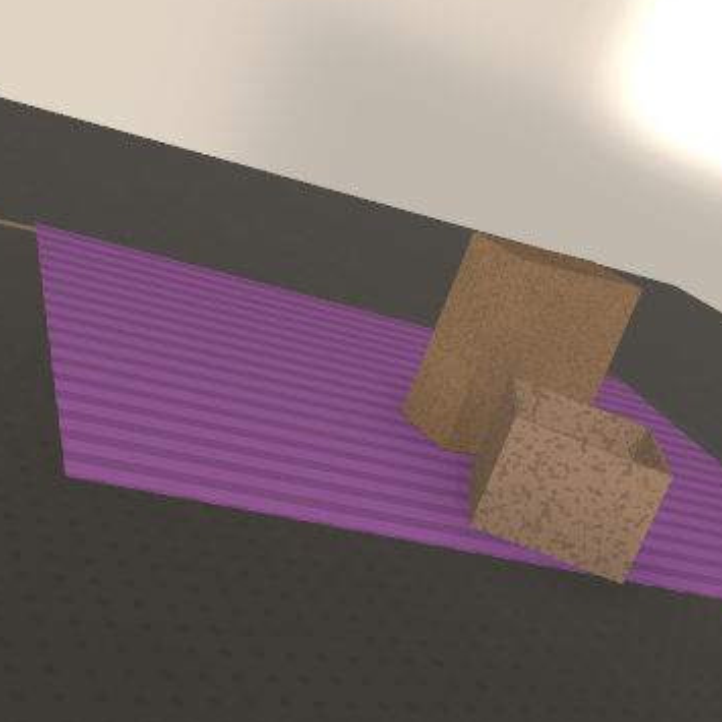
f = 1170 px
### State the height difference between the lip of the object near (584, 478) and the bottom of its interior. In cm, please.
4.7 cm.

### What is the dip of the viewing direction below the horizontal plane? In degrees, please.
17 degrees.

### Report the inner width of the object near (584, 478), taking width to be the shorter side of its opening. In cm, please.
5.4 cm.

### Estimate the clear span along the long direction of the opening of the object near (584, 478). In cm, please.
6.1 cm.

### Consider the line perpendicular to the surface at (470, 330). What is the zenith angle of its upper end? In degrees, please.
90 degrees.

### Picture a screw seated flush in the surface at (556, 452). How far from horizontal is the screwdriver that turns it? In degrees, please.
0 degrees.

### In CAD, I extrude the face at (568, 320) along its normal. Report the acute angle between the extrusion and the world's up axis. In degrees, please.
90 degrees.

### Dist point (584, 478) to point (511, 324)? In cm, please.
9.1 cm.

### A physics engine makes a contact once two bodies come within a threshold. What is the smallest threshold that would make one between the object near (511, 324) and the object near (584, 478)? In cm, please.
1.8 cm.

